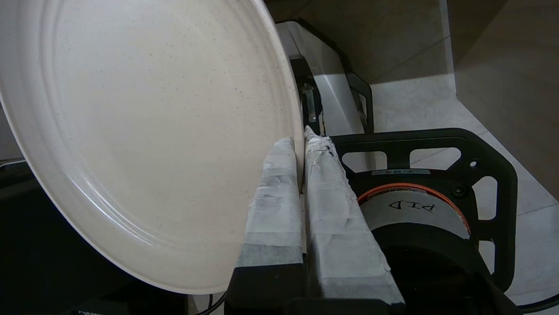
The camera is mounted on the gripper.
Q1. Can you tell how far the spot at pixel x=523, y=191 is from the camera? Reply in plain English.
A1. That's 1051 millimeters.

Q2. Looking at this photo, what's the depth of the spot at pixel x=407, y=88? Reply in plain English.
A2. It's roughly 1024 millimeters from the lens.

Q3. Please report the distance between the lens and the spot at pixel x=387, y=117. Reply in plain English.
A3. I'd say 1081 millimeters.

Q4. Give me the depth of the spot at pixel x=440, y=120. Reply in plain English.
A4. Somewhere near 1026 millimeters.

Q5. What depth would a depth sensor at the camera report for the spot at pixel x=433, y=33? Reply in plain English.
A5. About 943 millimeters.

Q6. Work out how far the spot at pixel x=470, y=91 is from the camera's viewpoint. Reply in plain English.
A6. That's 793 millimeters.

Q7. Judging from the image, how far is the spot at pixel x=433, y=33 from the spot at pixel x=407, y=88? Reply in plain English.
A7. The distance is about 179 millimeters.

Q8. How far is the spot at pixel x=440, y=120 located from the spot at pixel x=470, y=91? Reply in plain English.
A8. It comes to 242 millimeters.

